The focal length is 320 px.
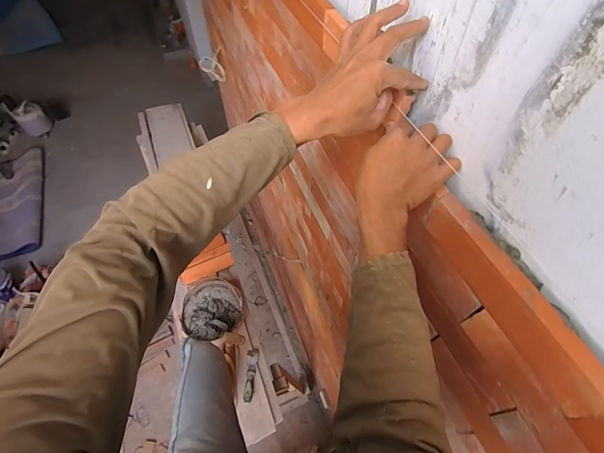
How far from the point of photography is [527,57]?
0.888 ft

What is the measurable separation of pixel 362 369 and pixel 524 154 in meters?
0.26

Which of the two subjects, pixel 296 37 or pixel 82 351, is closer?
pixel 82 351

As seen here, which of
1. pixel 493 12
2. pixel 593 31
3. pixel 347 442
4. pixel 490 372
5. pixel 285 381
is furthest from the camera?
pixel 285 381

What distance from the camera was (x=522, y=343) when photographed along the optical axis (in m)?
0.33

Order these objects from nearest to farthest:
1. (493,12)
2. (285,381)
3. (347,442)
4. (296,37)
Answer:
(493,12) < (347,442) < (296,37) < (285,381)

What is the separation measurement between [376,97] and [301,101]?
0.256 feet

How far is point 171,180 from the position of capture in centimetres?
31.6

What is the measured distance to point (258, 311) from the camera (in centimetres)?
239.7

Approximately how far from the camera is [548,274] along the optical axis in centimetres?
31.2

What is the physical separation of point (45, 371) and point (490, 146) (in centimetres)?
43.1

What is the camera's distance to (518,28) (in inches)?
10.66

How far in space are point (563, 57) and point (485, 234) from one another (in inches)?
6.67

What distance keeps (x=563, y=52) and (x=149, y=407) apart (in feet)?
8.48

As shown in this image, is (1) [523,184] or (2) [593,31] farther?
(1) [523,184]

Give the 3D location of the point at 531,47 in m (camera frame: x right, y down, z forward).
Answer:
(0.188, -0.146, 0.265)

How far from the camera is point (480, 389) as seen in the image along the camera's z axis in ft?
1.37

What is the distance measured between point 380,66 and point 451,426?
0.55 meters

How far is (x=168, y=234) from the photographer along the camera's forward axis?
1.077ft

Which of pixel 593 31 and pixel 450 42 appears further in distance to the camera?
pixel 450 42

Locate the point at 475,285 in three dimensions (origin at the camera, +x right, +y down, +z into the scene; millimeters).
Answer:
(196, 66, 366)

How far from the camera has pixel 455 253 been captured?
0.38m

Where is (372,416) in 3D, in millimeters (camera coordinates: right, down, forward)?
(70, 189, 322)
